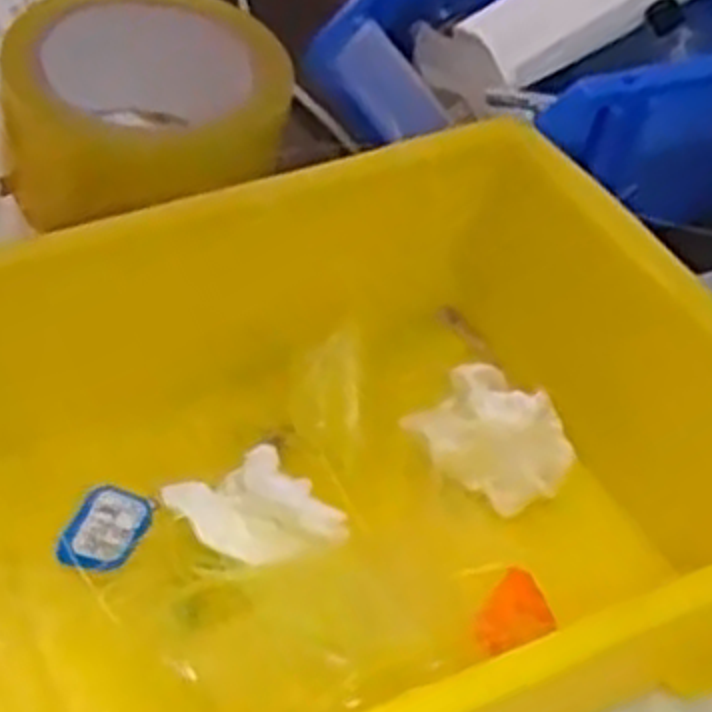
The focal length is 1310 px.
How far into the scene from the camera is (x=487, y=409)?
39.4cm

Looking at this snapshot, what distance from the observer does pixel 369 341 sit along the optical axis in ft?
1.442

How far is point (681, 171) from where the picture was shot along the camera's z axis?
20.07 inches

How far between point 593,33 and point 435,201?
4.88 inches

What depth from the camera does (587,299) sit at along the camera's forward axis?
0.412m

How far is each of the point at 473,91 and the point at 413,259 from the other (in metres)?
0.094

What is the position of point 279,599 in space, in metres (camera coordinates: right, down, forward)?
(-0.020, 0.064, 0.341)

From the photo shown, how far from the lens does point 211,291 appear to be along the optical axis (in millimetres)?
394

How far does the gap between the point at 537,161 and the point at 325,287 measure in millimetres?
72

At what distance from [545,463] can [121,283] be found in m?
0.137

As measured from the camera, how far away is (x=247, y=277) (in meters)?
0.398

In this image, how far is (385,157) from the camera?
409mm

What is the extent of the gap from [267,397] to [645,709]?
5.83 inches

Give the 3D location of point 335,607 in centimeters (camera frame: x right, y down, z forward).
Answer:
(-0.5, 6.5, 33.9)

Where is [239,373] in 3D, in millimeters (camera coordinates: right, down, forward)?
(-37, 6, 414)

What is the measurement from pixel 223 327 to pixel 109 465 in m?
0.057

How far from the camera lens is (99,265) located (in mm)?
371

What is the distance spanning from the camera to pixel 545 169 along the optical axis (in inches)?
16.21
